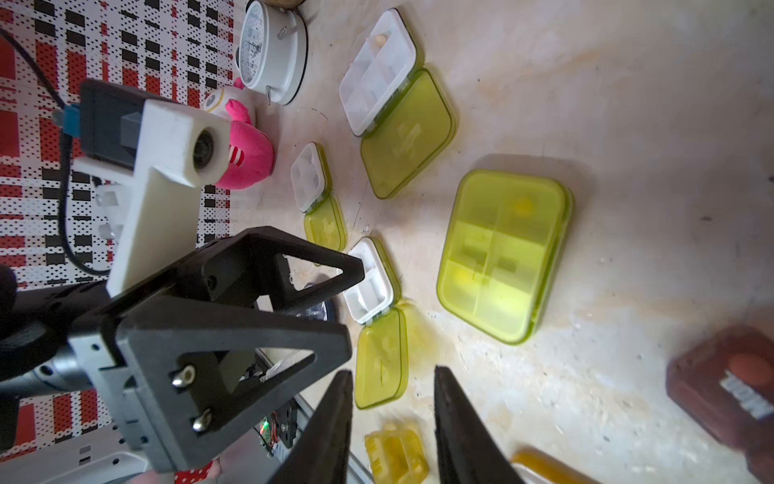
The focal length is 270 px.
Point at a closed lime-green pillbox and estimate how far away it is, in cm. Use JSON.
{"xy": [502, 256], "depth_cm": 16.8}
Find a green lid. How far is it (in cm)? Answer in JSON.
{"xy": [382, 360], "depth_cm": 23.6}
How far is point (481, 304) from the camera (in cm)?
17.8
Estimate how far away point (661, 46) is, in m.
0.13
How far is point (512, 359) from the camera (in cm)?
18.6
